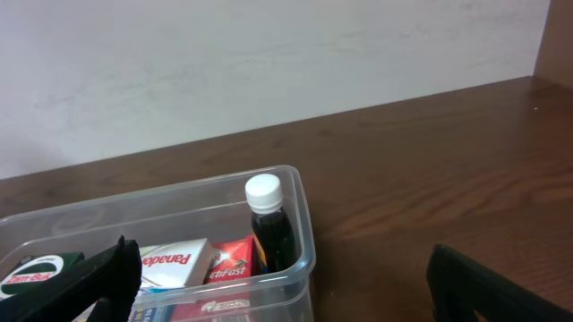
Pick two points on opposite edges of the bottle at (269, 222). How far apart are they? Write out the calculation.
Actual size ≈ 2.9 cm
Endpoints: (252, 227), (287, 218)
Size in pixels = √((287 − 252)² + (227 − 218)²) = 36 px
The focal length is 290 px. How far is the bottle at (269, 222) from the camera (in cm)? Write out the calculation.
Distance from the camera = focal length × actual size ÷ size in pixels = 290 × 2.9 ÷ 36 = 23.4 cm
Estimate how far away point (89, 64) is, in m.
0.539
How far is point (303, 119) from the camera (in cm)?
59.4
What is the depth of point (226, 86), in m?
0.571
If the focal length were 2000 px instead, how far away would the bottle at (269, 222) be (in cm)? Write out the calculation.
Distance from the camera = focal length × actual size ÷ size in pixels = 2000 × 2.9 ÷ 36 = 161.1 cm
